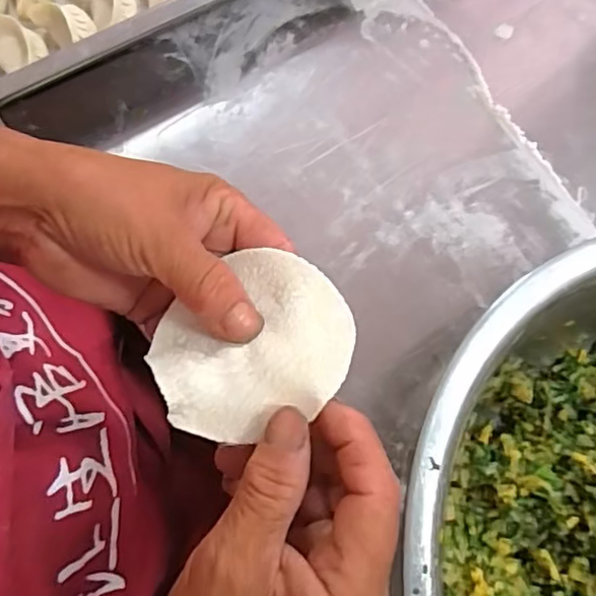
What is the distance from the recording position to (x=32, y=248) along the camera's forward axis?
221 mm

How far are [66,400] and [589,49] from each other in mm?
394

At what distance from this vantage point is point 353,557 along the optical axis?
0.20 m

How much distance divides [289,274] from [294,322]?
0.02 metres

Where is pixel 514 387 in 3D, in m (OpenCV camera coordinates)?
(0.108, 0.042, 0.309)

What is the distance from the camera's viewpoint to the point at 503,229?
35.8 cm

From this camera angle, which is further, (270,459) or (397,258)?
(397,258)

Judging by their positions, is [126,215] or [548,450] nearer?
[126,215]

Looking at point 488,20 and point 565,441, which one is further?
point 488,20

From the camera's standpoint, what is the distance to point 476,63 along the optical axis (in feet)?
1.25

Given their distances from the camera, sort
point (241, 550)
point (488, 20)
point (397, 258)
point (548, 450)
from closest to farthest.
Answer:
1. point (241, 550)
2. point (548, 450)
3. point (397, 258)
4. point (488, 20)

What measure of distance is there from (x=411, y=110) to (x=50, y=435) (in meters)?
0.28

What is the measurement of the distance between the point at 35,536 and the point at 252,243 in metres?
0.16

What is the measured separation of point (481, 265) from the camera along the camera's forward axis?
0.35 m

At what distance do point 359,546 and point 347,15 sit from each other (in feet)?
1.09

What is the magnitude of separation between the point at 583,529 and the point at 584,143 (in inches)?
8.93

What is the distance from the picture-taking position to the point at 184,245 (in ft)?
0.72

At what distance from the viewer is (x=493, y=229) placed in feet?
1.17

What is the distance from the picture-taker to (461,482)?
294 millimetres

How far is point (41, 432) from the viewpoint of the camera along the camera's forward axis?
0.919 feet

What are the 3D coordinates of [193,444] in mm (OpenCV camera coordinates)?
(-67, 88, 380)

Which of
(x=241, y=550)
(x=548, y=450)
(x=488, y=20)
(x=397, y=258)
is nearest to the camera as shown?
(x=241, y=550)

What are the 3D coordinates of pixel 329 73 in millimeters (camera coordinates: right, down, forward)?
(20, -152, 373)
